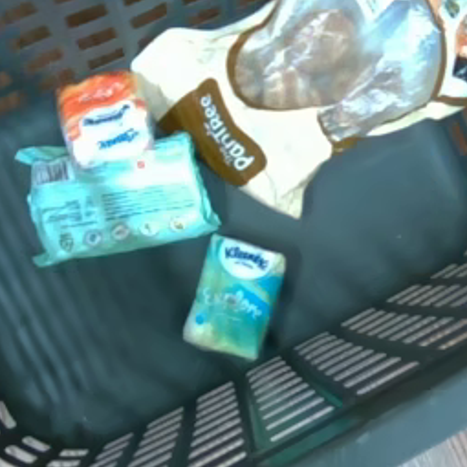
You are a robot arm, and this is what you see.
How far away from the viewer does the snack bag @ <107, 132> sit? 0.36 metres.
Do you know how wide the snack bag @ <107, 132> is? 0.05 metres.
